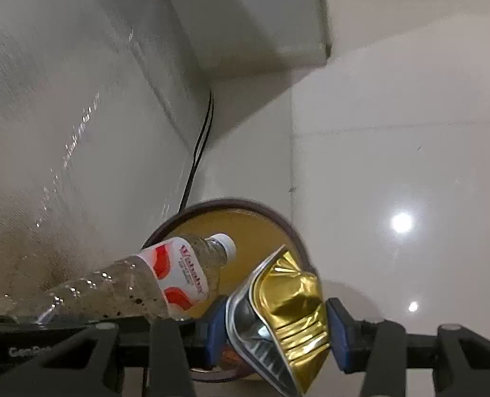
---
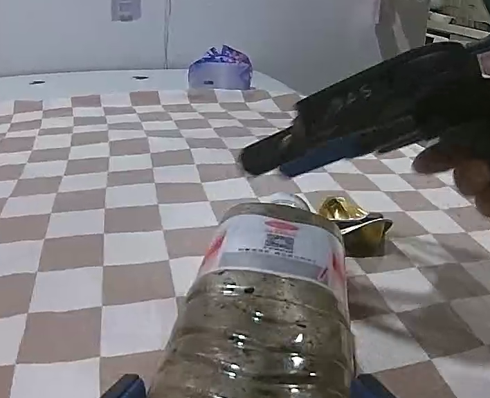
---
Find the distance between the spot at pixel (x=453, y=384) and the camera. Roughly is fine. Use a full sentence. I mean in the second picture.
The spot at pixel (x=453, y=384) has a depth from the camera of 21 cm.

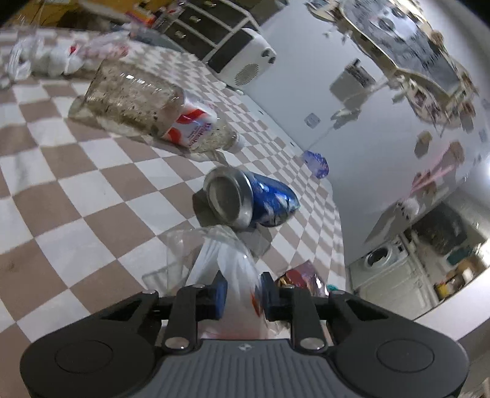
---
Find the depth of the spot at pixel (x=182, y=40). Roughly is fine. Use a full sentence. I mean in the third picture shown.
The estimated depth of the spot at pixel (x=182, y=40) from the camera is 68 cm.

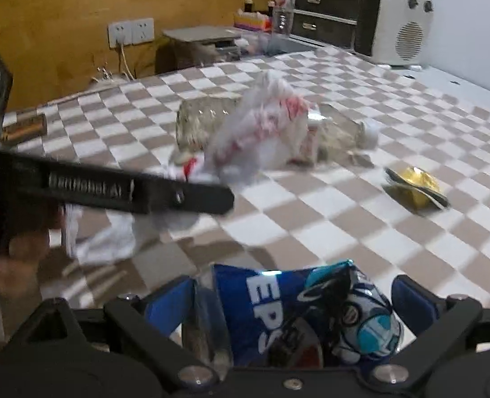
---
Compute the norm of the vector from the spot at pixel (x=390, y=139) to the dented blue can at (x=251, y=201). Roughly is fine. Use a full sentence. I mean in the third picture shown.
The vector from the spot at pixel (x=390, y=139) to the dented blue can at (x=251, y=201) has a length of 93 cm.

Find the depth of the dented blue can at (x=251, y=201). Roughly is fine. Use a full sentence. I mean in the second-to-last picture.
The distance from the camera to the dented blue can at (x=251, y=201) comes out to 20 cm.

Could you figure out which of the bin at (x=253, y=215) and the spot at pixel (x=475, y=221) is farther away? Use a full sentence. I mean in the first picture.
For the bin at (x=253, y=215) versus the spot at pixel (x=475, y=221), the deeper object is the spot at pixel (x=475, y=221).

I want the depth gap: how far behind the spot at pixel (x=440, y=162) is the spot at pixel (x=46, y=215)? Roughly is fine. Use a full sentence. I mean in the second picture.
Relative to the spot at pixel (x=440, y=162), the spot at pixel (x=46, y=215) is further back by 13 cm.

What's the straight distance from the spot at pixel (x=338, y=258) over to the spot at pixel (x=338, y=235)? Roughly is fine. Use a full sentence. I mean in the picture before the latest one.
The straight-line distance between the spot at pixel (x=338, y=258) and the spot at pixel (x=338, y=235) is 11 cm.

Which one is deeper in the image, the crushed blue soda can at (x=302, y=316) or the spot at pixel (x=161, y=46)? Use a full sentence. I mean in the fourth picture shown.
Of the spot at pixel (x=161, y=46) and the crushed blue soda can at (x=302, y=316), the one with the larger depth is the spot at pixel (x=161, y=46).

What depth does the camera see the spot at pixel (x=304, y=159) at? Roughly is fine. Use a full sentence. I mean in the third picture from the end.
In camera coordinates, the spot at pixel (x=304, y=159) has a depth of 23 cm.

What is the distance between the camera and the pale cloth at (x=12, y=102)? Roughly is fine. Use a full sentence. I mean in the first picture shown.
Relative to the camera, the pale cloth at (x=12, y=102) sits at a depth of 37 cm.

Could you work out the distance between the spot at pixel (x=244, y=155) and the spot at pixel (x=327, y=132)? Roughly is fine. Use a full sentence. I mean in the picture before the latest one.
As the crow flies, the spot at pixel (x=244, y=155) to the spot at pixel (x=327, y=132) is 66 cm.

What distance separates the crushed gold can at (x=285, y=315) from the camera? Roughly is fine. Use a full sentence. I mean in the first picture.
The crushed gold can at (x=285, y=315) sits 12 cm from the camera.

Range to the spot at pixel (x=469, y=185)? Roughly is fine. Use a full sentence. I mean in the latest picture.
The z-distance from the camera to the spot at pixel (x=469, y=185) is 34 cm.

